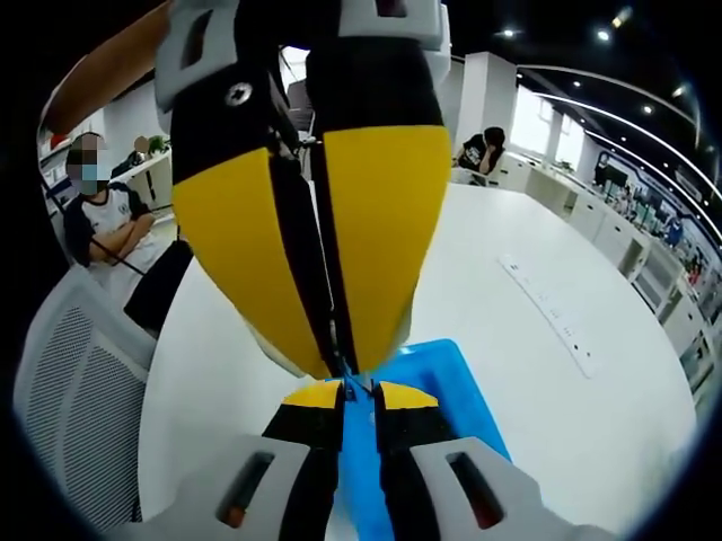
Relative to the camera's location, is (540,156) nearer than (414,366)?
No

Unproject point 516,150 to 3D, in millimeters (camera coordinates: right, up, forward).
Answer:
(2990, 2446, 3467)

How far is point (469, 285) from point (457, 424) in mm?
224

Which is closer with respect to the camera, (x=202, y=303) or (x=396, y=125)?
(x=396, y=125)

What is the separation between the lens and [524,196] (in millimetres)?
831

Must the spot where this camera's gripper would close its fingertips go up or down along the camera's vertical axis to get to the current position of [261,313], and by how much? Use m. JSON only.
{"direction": "up", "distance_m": 0.055}

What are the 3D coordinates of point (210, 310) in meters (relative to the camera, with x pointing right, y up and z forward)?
(-0.207, -0.047, 0.276)

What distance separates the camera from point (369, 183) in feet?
0.114

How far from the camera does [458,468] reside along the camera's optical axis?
4.8 centimetres

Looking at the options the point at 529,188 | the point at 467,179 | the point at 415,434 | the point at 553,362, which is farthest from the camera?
the point at 529,188

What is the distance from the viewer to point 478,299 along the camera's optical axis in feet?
1.069

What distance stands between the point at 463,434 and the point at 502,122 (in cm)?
479.0

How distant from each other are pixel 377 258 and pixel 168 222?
1.191 m

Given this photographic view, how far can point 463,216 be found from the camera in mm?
552

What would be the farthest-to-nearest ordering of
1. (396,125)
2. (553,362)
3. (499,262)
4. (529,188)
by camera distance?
1. (529,188)
2. (499,262)
3. (553,362)
4. (396,125)

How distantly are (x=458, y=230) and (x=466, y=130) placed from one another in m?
4.005

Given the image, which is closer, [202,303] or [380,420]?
[380,420]

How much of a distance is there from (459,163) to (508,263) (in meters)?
1.993

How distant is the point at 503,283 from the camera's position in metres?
0.358

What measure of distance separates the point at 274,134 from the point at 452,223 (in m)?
0.540

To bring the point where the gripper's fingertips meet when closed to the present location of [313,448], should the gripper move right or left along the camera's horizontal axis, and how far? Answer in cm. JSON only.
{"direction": "left", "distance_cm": 1.9}

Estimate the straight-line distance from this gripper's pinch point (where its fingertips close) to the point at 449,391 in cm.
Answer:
11.8

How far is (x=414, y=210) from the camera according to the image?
1.44 inches

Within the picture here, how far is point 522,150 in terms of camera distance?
11.357ft

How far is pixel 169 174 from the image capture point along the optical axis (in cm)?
218.6

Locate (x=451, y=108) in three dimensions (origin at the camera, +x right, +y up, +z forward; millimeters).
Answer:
(1626, 3049, 3346)

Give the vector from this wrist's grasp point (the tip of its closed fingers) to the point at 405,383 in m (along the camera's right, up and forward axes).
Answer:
(0.039, -0.047, 0.096)
